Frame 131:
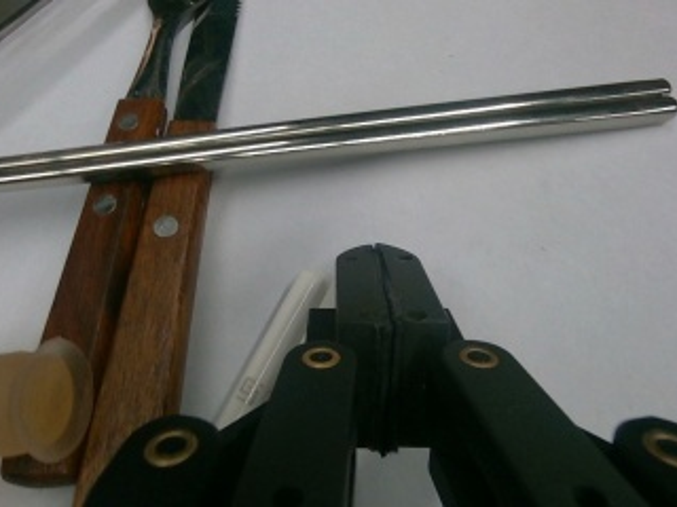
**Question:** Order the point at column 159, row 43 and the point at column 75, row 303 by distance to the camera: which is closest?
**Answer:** The point at column 75, row 303

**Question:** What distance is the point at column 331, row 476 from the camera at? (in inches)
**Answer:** 1.9 inches

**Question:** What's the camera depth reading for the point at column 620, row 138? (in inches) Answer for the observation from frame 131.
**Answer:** 5.9 inches

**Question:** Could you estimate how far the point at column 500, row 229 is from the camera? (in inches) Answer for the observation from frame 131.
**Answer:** 5.2 inches

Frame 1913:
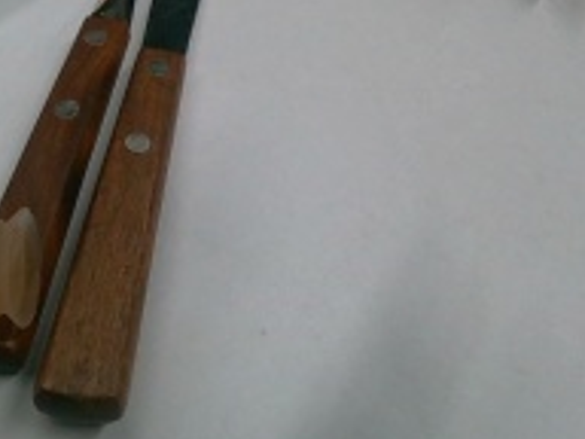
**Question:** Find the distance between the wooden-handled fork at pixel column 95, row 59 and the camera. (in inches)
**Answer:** 6.6 inches

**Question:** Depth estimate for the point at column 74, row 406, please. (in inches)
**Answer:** 4.6 inches

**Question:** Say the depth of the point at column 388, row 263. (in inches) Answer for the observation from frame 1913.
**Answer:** 6.4 inches

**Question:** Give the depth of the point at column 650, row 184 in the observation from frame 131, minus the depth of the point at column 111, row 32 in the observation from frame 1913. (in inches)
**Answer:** -1.3 inches

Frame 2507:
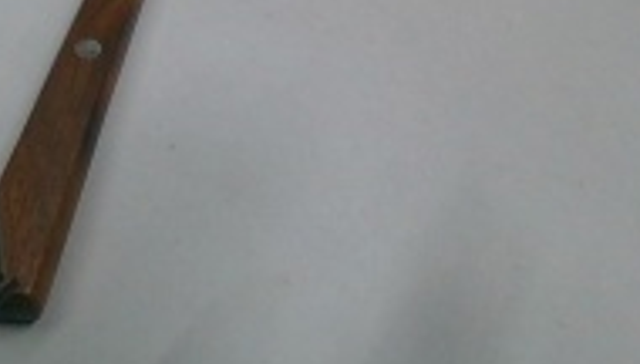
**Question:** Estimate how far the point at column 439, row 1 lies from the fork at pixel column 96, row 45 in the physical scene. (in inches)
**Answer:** 4.0 inches

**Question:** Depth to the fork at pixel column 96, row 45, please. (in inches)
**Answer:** 6.5 inches

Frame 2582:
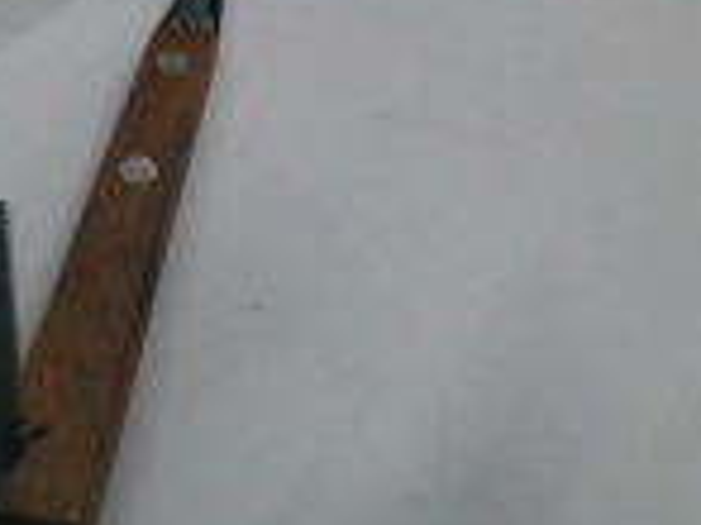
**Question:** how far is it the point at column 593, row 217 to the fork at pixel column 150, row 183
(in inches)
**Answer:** 3.2 inches

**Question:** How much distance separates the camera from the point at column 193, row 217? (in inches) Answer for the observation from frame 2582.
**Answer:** 7.0 inches

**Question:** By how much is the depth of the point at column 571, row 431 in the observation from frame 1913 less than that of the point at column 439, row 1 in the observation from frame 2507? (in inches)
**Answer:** 2.5 inches

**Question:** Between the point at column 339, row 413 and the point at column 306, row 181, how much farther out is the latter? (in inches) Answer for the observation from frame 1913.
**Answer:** 1.3 inches

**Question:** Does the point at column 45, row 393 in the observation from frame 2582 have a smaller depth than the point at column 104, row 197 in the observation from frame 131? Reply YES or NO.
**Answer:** NO

